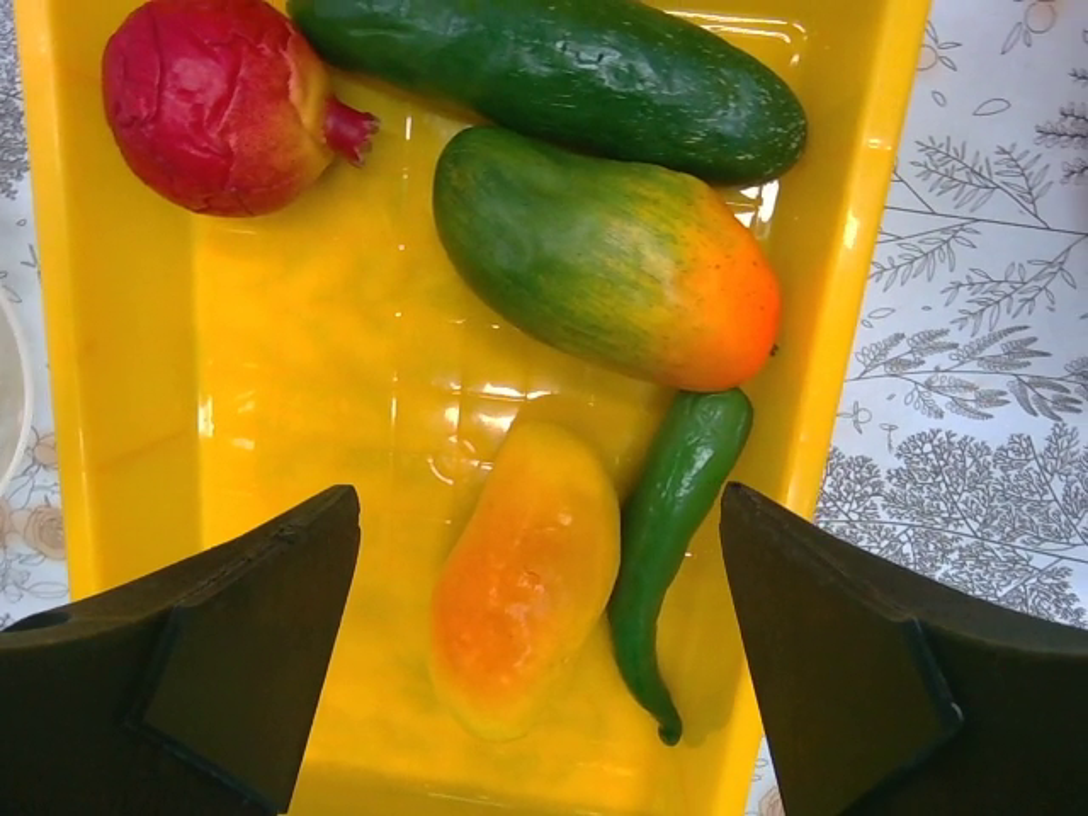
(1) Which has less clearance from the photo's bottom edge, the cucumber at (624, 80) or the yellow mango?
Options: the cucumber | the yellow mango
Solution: the yellow mango
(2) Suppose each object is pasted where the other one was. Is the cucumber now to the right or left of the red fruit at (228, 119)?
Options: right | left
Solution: left
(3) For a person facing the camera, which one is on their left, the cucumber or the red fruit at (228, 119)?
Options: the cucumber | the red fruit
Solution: the cucumber
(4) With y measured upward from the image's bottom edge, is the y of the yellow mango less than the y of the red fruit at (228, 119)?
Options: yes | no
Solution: yes
